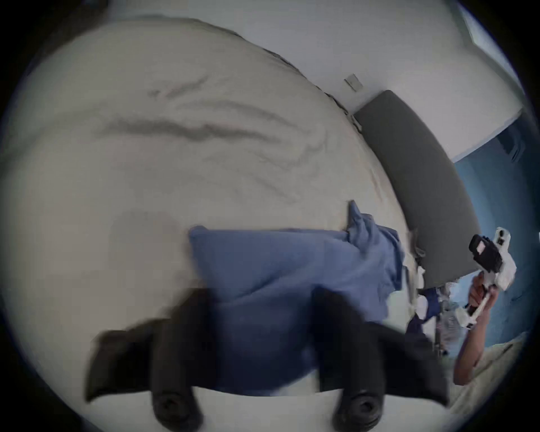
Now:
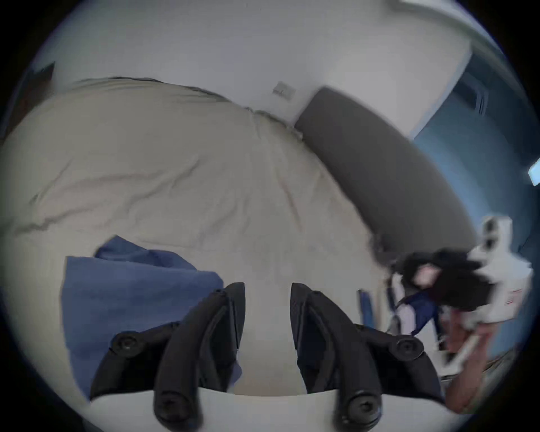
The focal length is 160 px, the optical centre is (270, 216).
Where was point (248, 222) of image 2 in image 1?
[366, 199]
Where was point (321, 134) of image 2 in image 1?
[380, 132]
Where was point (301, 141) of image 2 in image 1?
[360, 133]
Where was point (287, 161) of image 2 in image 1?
[361, 151]
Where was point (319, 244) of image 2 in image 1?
[390, 227]
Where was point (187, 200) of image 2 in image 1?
[340, 170]
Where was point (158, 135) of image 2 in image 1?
[289, 97]
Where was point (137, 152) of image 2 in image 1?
[285, 107]
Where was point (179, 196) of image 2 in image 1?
[335, 164]
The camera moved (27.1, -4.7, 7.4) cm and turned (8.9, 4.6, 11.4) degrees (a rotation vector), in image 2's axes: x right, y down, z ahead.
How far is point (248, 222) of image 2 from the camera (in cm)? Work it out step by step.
Same point in image 1: (366, 199)
Lens distortion: too large to triangulate
Depth ≈ 33.9 cm
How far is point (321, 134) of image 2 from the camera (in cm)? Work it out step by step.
Same point in image 1: (380, 132)
Lens distortion: too large to triangulate
Depth ≈ 101.7 cm
